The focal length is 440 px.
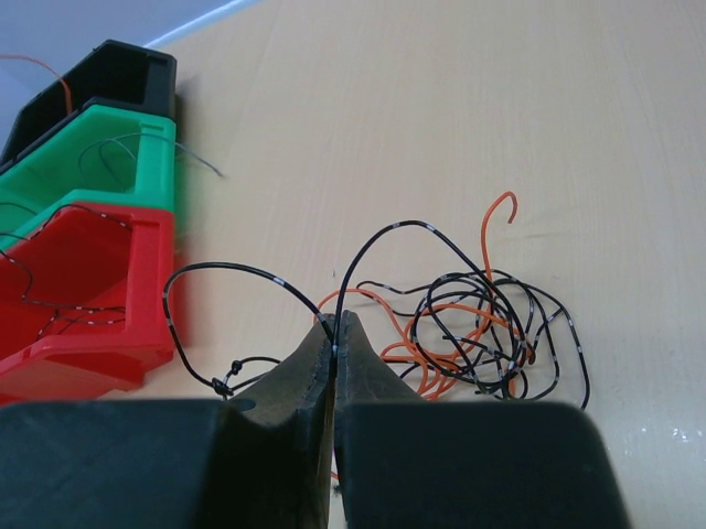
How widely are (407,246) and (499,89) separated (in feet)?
0.395

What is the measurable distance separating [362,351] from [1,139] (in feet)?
2.882

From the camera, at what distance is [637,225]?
0.658ft

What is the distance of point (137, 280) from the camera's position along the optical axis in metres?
0.285

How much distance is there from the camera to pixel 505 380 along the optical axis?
0.636 feet

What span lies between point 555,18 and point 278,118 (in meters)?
0.221

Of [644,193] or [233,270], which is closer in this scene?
[644,193]

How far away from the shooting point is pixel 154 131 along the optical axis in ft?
1.265

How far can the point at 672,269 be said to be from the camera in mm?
186

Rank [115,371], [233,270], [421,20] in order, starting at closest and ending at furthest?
[115,371] < [233,270] < [421,20]

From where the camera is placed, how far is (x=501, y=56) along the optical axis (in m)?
0.289

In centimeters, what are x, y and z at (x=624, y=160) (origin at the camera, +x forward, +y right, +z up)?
(21.8, 13.6, 5.4)

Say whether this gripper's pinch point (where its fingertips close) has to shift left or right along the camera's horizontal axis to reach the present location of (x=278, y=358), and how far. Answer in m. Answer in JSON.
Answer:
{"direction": "left", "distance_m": 0.040}

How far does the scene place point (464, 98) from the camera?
287mm

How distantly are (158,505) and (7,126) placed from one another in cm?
93.6

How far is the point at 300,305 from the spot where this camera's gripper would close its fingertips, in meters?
0.126

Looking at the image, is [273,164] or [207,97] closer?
[273,164]

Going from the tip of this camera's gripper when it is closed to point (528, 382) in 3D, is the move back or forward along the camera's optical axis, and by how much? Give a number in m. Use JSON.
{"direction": "forward", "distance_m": 0.042}

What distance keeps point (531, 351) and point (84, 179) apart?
42.8cm

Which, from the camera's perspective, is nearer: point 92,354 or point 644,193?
point 644,193

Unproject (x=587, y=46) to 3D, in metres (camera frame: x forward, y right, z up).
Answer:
(0.260, 0.140, 0.134)

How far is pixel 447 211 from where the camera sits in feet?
0.831

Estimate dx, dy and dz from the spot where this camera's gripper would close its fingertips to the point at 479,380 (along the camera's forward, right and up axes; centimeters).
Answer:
(5.2, 6.2, -3.3)

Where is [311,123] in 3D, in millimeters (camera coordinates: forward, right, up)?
(351, -35, 116)

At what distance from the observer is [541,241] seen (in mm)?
219

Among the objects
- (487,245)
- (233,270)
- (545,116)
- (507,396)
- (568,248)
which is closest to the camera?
(507,396)

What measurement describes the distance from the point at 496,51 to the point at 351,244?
0.166 m
